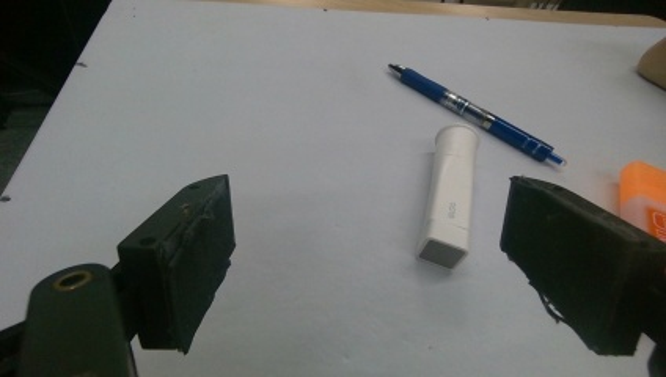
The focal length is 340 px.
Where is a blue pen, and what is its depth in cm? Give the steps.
Location: (479, 118)
Endpoints: (390, 68), (563, 164)
Span in pixels = sqrt((563 - 390)**2 + (164 - 68)**2) = 198 px
Real span ~ 14.6 cm
Distance from the camera = focal length * real span / span in pixels = 340 * 14.6 / 198 = 25.1 cm
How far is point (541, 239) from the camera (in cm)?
8.4
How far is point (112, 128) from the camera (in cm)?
20.2
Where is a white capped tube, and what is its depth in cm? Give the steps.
Location: (451, 192)
Endpoints: (430, 194), (472, 197)
Span in pixels = sqrt((472 - 430)**2 + (197 - 194)**2) = 42 px
Real span ~ 2.1 cm
Distance from the camera = focal length * real span / span in pixels = 340 * 2.1 / 42 = 17.0 cm
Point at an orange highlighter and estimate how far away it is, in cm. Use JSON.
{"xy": [644, 195], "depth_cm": 19.7}
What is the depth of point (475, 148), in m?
0.20
